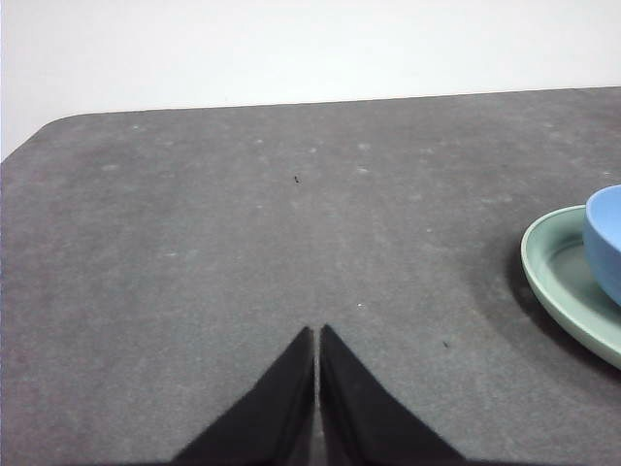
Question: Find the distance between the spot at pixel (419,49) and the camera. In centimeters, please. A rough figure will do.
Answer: Approximately 68 cm.

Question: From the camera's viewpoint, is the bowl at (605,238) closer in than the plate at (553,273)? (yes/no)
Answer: Yes.

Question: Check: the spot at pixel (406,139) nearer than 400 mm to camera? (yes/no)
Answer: No.

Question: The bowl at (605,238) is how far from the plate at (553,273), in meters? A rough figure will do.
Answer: Approximately 0.07 m.

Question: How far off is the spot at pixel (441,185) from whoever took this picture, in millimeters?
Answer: Approximately 460 mm.

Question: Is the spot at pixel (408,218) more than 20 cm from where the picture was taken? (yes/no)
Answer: Yes.

